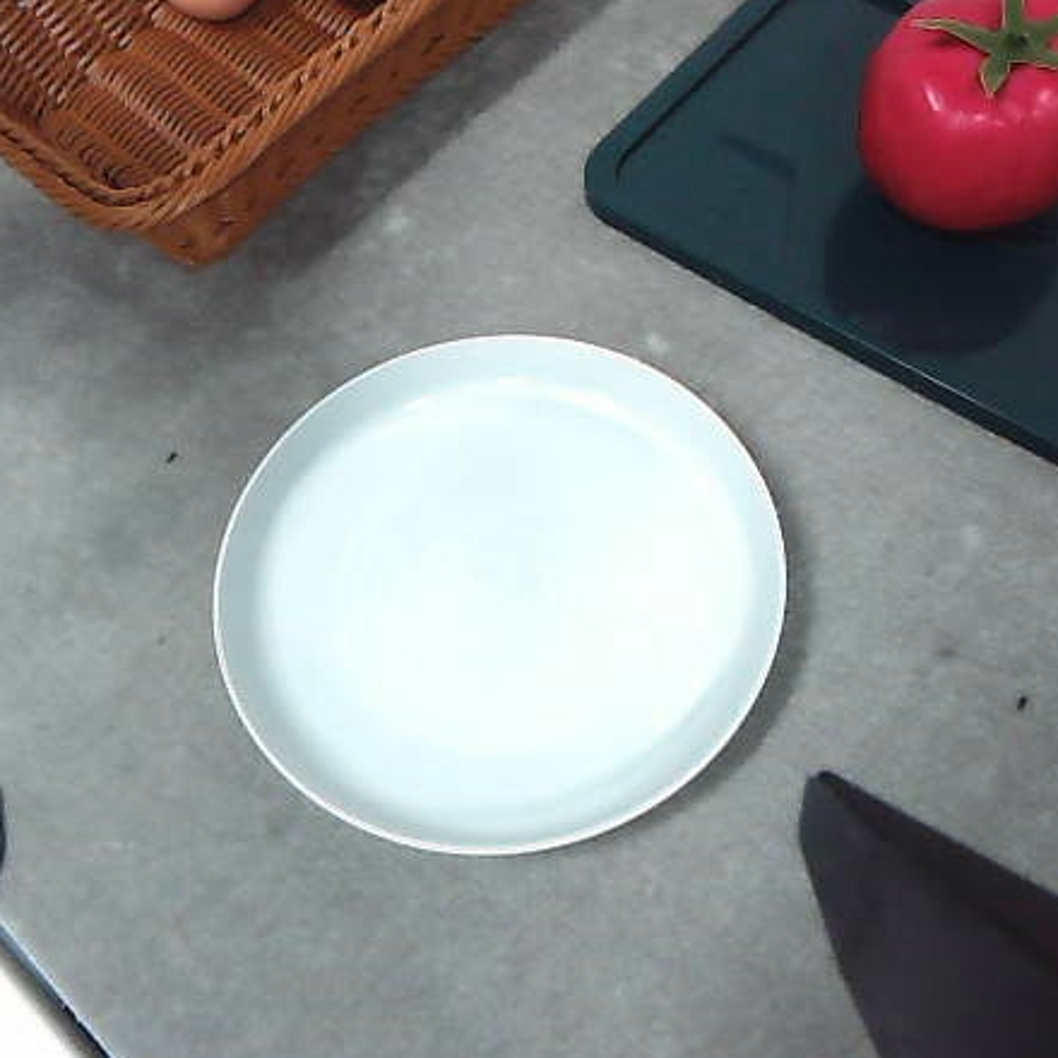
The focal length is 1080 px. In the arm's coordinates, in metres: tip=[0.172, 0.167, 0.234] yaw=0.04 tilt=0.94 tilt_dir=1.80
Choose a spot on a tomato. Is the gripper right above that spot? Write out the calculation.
Tomato: at (989, 109)
Going straight down, the gripper lands at: (581, 1052)
Error right in the image ≈ 0.152 m
Error up in the image ≈ 0.259 m
Image right, in the arm's axes = (cos(yaw), sin(yaw)) = (cos(0.04), sin(0.04)) = (0.999, 0.040)
Image up, in the arm's axes = (-sin(yaw), cos(yaw)) = (-0.040, 0.999)
Move = error right · image right + error up · image up = 0.152 · (0.999, 0.040) + 0.259 · (-0.040, 0.999) = (0.141, 0.265) m
New position = tip + move = (0.172, 0.167) + (0.141, 0.265) = (0.313, 0.432) m
Distance to move = √(0.141² + 0.265²) = 0.300 m
Lined up (within 0.02 m)? 0.300 ≥ 0.02, so no
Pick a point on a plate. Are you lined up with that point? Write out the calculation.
Plate: at (501, 590)
Going straight down, the gripper lands at: (581, 1052)
Error right in the image ≈ -0.015 m
Error up in the image ≈ 0.140 m
Image right, in the arm's axes = (cos(yaw), sin(yaw)) = (cos(0.04), sin(0.04)) = (0.999, 0.040)
Image up, in the arm's axes = (-sin(yaw), cos(yaw)) = (-0.040, 0.999)
Move = error right · image right + error up · image up = -0.015 · (0.999, 0.040) + 0.140 · (-0.040, 0.999) = (-0.021, 0.139) m
New position = tip + move = (0.172, 0.167) + (-0.021, 0.139) = (0.151, 0.306) m
Distance to move = √((-0.021)² + 0.139²) = 0.141 m
Lined up (within 0.02 m)? 0.141 ≥ 0.02, so no
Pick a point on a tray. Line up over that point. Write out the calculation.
Tray: at (768, 193)
Going straight down, the gripper lands at: (581, 1052)
Error right in the image ≈ 0.094 m
Error up in the image ≈ 0.296 m
Image right, in the arm's axes = (cos(yaw), sin(yaw)) = (cos(0.04), sin(0.04)) = (0.999, 0.040)
Image up, in the arm's axes = (-sin(yaw), cos(yaw)) = (-0.040, 0.999)
Move = error right · image right + error up · image up = 0.094 · (0.999, 0.040) + 0.296 · (-0.040, 0.999) = (0.082, 0.299) m
New position = tip + move = (0.172, 0.167) + (0.082, 0.299) = (0.254, 0.466) m
Distance to move = √(0.082² + 0.299²) = 0.310 m
Lined up before moving (within 0.02 m)? 0.310 ≥ 0.02, so no
